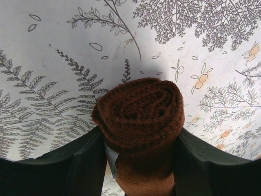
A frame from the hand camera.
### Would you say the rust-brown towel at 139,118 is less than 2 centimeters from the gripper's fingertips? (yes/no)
no

